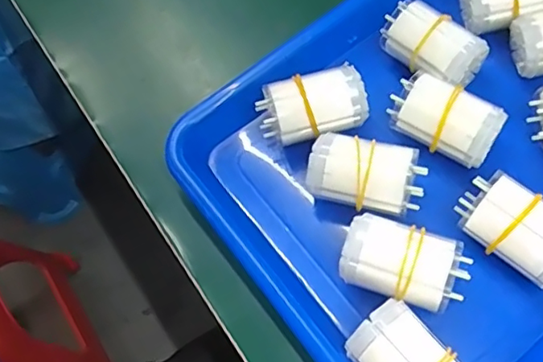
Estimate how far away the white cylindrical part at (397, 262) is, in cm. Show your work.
Endpoints: (345, 235), (471, 278)
Real span ≈ 7.0 cm
Apparent span = sqrt((471 - 345)^2 + (278 - 235)^2) = 133 px
Focal length ≈ 560 px
Depth = focal length * real span / apparent span = 560 * 7.0 / 133 = 29.5 cm
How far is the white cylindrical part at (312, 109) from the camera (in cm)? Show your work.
Endpoints: (257, 111), (364, 83)
Real span ≈ 6.8 cm
Apparent span = sqrt((364 - 257)^2 + (111 - 83)^2) = 111 px
Depth = focal length * real span / apparent span = 560 * 6.8 / 111 = 34.3 cm
